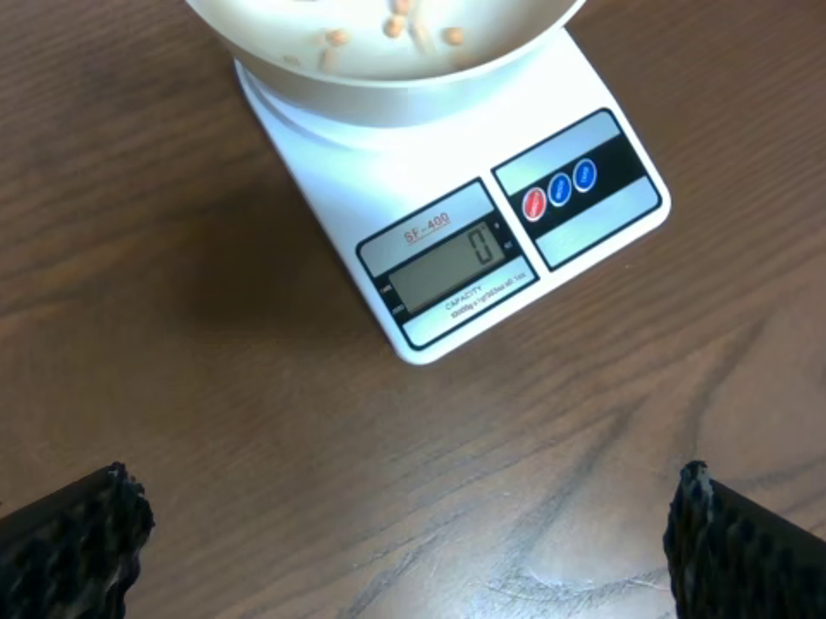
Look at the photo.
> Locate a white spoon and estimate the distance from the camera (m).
I can't see the white spoon here.
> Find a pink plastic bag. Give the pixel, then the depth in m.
I can't spot any pink plastic bag.
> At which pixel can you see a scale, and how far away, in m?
column 498, row 239, 0.256m
